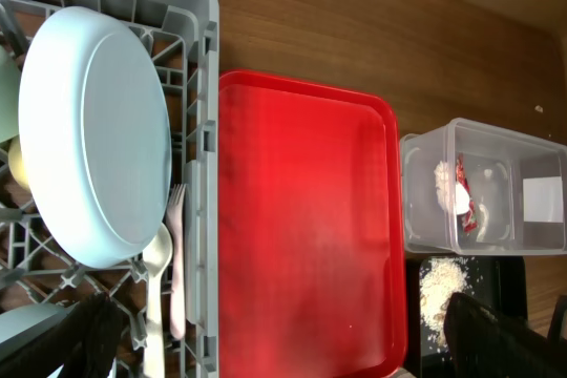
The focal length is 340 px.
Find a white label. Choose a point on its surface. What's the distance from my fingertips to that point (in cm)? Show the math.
Where the fingertips would meet: pixel (279, 310), depth ≈ 9.5 cm
White label: pixel (542, 189), depth ≈ 59.4 cm
Forward = object depth − fingertip depth = 59.4 − 9.5 = 49.9 cm
Right of the fingertips ≈ 45.8 cm
Down from the fingertips ≈ -3.5 cm
Straight-line distance = √(forward² + right² + down²) = √(49.9² + 45.8² + (-3.5)²) = 67.8 cm
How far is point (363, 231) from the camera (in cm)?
48.7
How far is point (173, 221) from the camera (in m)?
0.342
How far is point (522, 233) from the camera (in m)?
0.618
